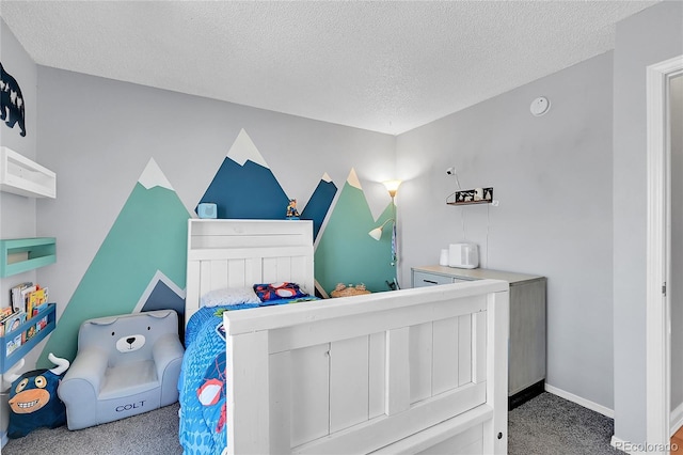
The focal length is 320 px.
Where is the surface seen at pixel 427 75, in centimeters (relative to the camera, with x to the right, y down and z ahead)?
(65, -115, 242)

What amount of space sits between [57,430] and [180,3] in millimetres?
2592

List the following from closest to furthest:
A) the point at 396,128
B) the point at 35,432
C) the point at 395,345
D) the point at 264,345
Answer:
the point at 264,345, the point at 395,345, the point at 35,432, the point at 396,128

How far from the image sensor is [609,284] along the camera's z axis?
211cm

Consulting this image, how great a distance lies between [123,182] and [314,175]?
66.3 inches

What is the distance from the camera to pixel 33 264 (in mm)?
1982

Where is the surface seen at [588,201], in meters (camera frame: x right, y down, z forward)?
(1.71, -0.18, 2.22)

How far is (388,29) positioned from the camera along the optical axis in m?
1.87

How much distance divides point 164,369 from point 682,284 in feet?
11.6

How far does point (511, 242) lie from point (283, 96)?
231 cm

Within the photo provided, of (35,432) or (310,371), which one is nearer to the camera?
(310,371)

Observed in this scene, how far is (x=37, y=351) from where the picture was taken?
2.27 metres

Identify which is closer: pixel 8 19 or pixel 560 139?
pixel 8 19

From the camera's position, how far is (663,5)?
1.65 m

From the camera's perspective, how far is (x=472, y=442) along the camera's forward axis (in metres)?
1.15

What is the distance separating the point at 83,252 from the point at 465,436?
2.77 meters

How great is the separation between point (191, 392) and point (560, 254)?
254 cm

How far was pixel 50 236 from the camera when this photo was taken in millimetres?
2326

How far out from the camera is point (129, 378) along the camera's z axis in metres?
2.17

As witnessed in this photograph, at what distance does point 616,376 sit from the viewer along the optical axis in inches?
71.4

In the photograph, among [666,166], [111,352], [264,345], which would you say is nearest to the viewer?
[264,345]

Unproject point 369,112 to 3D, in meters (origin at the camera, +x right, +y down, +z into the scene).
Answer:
(0.28, -1.13, 3.16)
